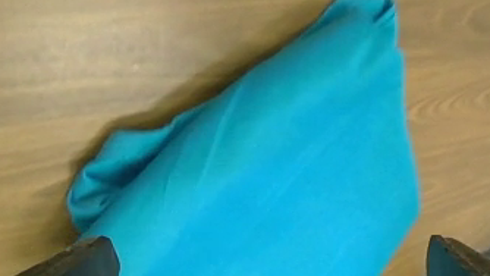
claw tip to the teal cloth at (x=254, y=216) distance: 0.163 m.
